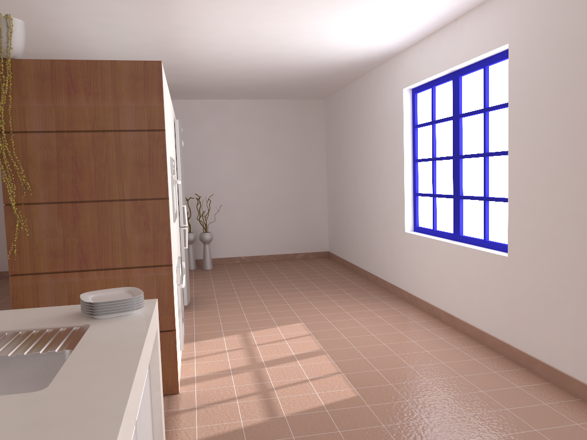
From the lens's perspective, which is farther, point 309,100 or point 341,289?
point 309,100

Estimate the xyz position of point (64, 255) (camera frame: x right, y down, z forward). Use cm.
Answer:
(-132, 20, 292)

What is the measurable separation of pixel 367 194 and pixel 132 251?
3.77 metres

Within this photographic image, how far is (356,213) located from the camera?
6667mm

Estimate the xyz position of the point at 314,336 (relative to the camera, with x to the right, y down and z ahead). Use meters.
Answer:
(0.18, 0.95, 4.16)

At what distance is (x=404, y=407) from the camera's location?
2.84m

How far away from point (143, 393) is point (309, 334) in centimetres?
249

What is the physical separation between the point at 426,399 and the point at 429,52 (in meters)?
2.98

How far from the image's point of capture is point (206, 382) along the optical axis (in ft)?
10.8

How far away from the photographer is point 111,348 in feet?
5.11

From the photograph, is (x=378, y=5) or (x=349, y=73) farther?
(x=349, y=73)

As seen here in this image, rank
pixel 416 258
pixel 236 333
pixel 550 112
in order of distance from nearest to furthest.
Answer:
1. pixel 550 112
2. pixel 236 333
3. pixel 416 258

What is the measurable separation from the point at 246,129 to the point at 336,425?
5727 millimetres

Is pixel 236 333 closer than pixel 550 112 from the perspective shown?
No

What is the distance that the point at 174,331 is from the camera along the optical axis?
3.08m

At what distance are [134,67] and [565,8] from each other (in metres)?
2.46

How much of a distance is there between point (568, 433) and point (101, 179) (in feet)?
9.22

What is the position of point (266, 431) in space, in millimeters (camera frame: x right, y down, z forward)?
(-141, 1091, 2625)

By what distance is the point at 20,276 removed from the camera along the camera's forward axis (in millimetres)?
2885

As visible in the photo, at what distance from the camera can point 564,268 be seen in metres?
2.97

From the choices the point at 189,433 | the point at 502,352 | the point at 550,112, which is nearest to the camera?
the point at 189,433

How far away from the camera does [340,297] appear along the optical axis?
5441mm

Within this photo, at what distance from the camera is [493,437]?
249 centimetres
